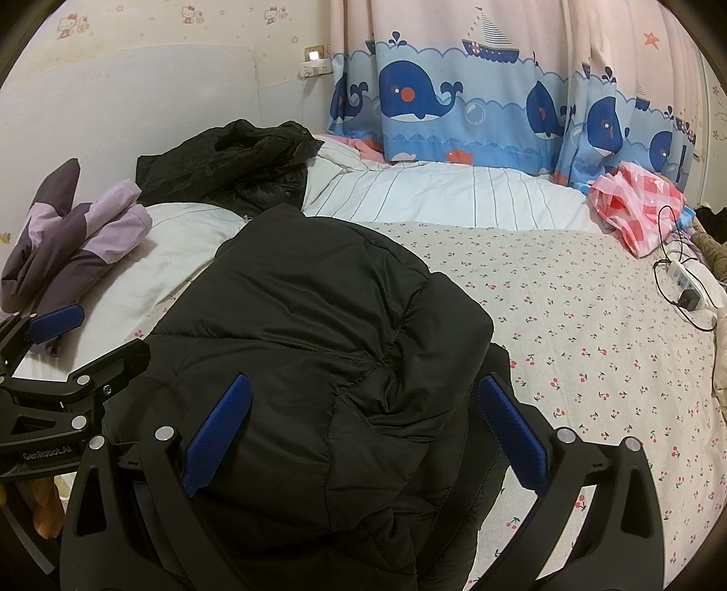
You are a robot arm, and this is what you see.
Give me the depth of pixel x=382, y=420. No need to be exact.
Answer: 14 cm
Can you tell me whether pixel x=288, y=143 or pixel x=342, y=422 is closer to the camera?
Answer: pixel x=342, y=422
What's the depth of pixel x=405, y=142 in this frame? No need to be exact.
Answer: 87 cm
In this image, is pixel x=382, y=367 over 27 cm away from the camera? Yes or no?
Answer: no
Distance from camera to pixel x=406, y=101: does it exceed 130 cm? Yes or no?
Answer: no
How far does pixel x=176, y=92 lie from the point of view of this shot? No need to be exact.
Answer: 61 cm
